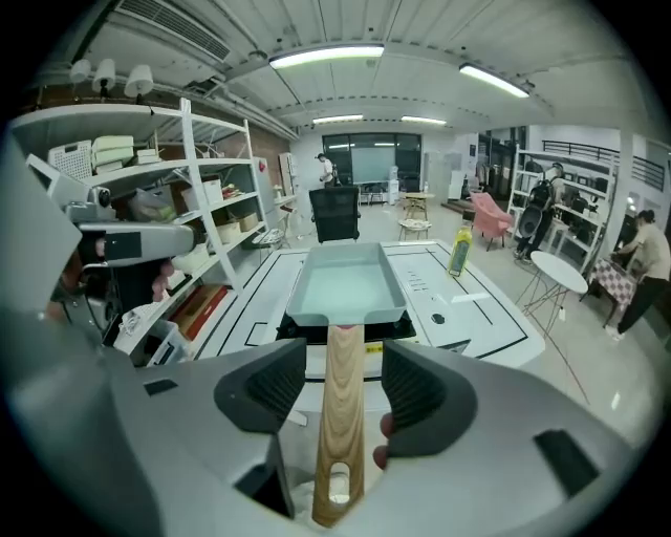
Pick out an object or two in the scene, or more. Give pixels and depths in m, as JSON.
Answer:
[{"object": "yellow-green bottle", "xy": [458, 254], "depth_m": 0.397}, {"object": "pale green rectangular frying pan", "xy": [346, 286], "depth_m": 0.292}]

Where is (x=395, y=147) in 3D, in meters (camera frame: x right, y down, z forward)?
(1.765, -3.744, 4.238)

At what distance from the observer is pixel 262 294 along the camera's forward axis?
446 mm

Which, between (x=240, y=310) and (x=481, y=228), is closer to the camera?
(x=240, y=310)

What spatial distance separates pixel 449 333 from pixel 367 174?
5675mm

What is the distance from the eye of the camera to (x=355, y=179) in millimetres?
5014

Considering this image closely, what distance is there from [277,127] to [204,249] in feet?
12.553

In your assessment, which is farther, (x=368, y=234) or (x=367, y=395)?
(x=368, y=234)

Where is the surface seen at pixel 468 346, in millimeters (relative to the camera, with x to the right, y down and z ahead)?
(252, 162, 242)

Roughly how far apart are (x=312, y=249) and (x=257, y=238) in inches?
72.44

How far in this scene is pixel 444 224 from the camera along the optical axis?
3.100 m

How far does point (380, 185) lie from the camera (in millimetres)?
4999

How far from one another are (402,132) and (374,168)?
146.0cm

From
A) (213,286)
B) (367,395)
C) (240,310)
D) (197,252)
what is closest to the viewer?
(367,395)

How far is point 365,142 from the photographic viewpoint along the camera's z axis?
170.26 inches

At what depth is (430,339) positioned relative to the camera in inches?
7.80

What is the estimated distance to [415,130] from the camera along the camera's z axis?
377.7 cm

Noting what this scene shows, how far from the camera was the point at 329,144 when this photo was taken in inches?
176.89
